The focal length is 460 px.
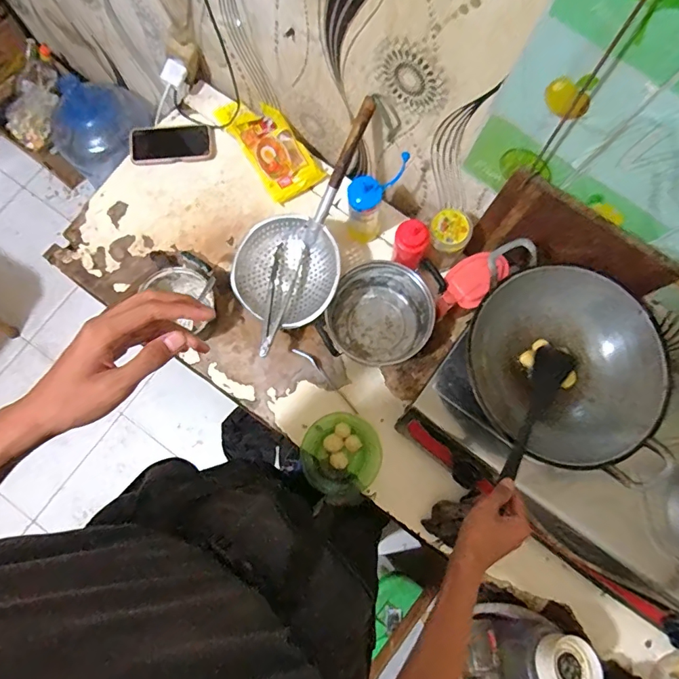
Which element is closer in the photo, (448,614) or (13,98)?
(448,614)

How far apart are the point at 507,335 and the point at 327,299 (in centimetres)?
31.6

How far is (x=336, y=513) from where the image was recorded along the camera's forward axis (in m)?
0.847

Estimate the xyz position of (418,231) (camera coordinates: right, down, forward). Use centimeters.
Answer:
(13.4, -18.4, 77.7)

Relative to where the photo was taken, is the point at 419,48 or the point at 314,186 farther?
the point at 314,186

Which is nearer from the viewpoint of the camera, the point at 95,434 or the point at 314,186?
the point at 314,186

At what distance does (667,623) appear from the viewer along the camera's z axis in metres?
0.734

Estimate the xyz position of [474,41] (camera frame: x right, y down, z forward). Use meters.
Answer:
(0.164, -0.364, 0.559)

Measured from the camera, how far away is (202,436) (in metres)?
1.447

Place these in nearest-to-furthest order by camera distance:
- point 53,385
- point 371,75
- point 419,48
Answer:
1. point 53,385
2. point 419,48
3. point 371,75

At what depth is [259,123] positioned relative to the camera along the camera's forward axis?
0.958 m

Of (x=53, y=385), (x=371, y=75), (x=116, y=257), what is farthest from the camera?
(x=116, y=257)

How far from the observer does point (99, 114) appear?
1.245 metres

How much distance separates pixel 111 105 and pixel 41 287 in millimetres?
633

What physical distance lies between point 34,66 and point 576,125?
159.4 centimetres

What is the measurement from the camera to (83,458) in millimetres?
1409

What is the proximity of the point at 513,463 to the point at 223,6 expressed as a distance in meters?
0.879

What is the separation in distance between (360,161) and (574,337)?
49.4 centimetres

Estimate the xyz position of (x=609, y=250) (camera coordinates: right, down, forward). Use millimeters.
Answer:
(408, -135, 691)

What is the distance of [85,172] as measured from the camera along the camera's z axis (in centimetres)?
140.6

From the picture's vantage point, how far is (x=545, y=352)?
755mm

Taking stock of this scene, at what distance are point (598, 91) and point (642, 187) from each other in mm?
146

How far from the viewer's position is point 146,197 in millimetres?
953
